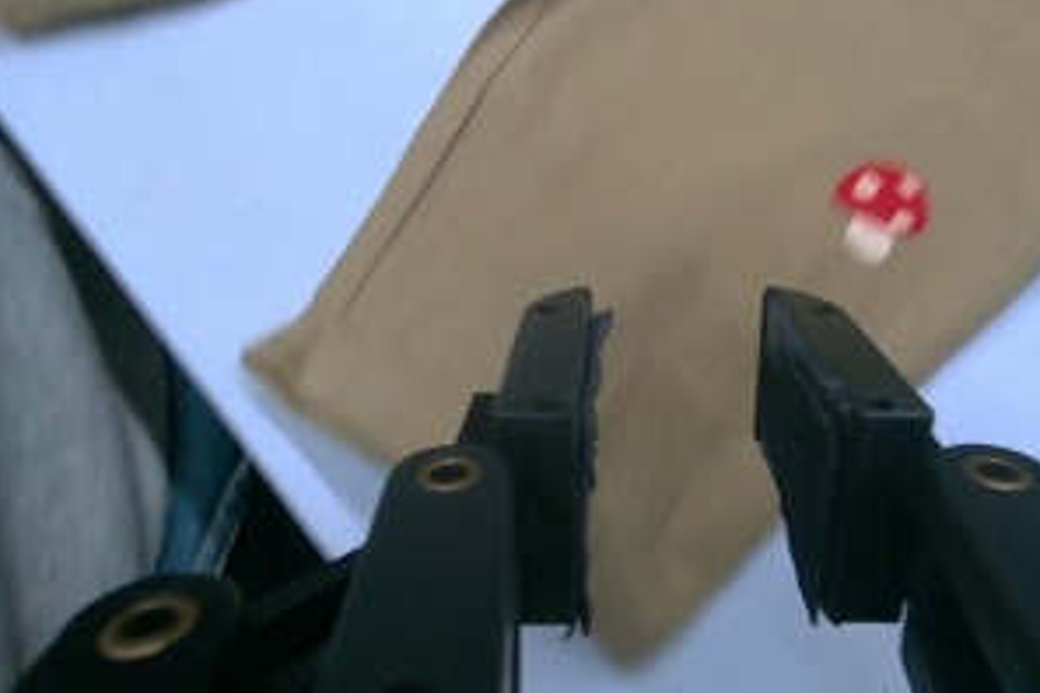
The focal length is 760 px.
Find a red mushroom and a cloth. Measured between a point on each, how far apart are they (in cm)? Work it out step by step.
Red mushroom: at (877, 190), depth ≈ 20.2 cm
Cloth: at (15, 470), depth ≈ 18.5 cm
Offset in the image plane ≈ 22.8 cm
Depth offset = 20.2 − 18.5 = 1.7 cm
Distance = √(offset in the image plane² + depth offset²) = √(22.8² + 1.7²) = 22.9 cm
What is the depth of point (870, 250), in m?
0.195
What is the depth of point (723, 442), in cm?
17.6
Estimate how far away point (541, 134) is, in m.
0.209
